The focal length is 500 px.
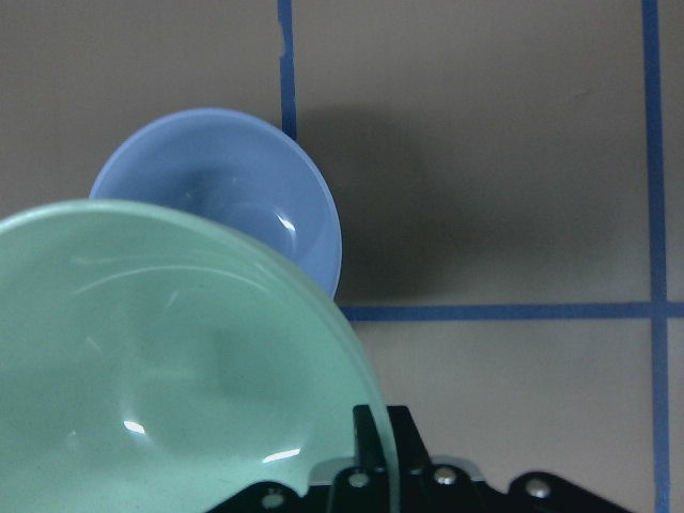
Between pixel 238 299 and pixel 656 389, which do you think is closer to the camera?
pixel 238 299

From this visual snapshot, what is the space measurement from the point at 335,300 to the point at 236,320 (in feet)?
0.548

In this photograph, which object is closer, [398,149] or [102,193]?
[102,193]

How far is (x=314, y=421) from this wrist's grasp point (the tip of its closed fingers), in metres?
0.028

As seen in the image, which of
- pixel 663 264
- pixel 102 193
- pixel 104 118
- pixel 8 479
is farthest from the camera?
pixel 104 118

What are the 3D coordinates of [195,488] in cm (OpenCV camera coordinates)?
(-5.5, 8.5, 18.2)

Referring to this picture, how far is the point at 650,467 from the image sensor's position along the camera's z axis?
1.057 feet

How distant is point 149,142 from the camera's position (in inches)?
11.19

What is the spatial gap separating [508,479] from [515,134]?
23.0 centimetres

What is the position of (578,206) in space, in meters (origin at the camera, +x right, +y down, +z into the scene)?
(0.153, -0.034, 0.323)

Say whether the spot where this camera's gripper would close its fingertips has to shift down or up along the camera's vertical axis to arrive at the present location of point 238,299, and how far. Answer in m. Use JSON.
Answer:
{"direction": "up", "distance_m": 0.043}

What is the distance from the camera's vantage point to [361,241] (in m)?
0.337

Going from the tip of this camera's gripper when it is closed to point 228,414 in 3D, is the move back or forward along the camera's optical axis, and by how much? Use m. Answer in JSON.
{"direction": "forward", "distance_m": 0.023}

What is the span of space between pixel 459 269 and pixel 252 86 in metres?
0.189

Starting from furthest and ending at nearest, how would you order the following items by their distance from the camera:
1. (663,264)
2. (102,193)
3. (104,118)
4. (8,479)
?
(104,118), (663,264), (102,193), (8,479)

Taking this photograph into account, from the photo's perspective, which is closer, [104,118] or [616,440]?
[616,440]

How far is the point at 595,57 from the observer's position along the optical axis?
12.61 inches

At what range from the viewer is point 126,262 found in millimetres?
165

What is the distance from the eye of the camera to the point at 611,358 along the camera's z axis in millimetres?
323

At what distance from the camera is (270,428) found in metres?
0.182

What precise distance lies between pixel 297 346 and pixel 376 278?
169 millimetres

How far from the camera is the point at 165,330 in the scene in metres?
0.179

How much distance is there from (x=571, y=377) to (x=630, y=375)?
0.122 ft

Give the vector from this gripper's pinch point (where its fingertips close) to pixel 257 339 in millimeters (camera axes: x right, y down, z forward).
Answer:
(-44, -29, 17)

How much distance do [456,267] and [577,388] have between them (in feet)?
0.366

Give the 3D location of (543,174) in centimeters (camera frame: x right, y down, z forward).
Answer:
(13.0, -5.5, 32.5)

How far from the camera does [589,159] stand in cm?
32.2
